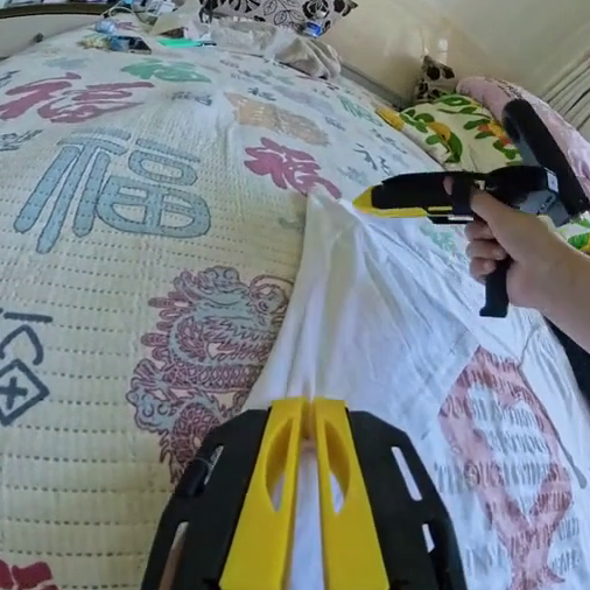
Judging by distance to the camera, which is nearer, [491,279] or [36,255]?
[36,255]

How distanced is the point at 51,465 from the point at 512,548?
340mm

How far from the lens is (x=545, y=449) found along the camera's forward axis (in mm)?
291

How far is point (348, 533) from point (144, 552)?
0.353 ft

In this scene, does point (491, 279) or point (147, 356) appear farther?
point (491, 279)

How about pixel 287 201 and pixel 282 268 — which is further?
pixel 287 201

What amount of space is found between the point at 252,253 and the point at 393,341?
5.45 inches

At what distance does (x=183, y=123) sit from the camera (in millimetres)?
368

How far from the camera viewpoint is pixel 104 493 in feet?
0.373

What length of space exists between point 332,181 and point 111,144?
0.274 m

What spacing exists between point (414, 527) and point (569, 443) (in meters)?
0.498

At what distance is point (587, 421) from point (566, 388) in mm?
100

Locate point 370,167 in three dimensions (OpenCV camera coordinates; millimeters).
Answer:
(127, -231, 565)

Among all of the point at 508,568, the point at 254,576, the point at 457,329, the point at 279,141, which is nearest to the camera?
the point at 254,576

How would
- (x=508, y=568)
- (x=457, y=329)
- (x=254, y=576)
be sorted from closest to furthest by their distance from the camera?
1. (x=254, y=576)
2. (x=508, y=568)
3. (x=457, y=329)

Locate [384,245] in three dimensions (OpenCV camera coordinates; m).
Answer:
(0.103, -0.061, 0.383)

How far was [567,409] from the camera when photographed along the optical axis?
1.332 ft

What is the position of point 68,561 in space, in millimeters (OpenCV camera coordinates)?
(-101, 102, 86)

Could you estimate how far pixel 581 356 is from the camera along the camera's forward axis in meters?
0.561

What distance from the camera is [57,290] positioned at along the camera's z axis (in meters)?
0.167

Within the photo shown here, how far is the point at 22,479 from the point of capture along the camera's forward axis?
0.100m

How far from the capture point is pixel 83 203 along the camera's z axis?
8.70 inches

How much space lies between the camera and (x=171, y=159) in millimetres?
309
